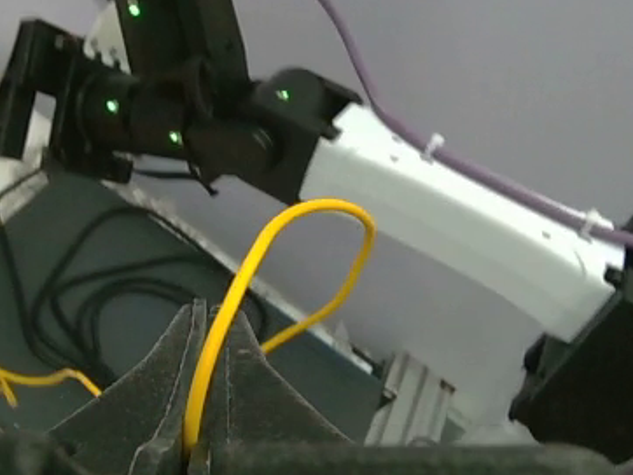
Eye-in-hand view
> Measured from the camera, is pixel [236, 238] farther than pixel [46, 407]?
yes
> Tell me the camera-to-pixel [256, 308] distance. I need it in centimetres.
That's 77.5 cm.
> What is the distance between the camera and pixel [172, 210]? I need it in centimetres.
It's roughly 88.2 cm from the lens.
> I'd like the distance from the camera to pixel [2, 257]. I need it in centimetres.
Estimated at 63.8 cm.
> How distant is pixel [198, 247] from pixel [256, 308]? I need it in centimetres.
Approximately 9.6 cm.
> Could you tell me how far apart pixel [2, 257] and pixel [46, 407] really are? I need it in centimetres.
Around 15.9 cm, point to point.
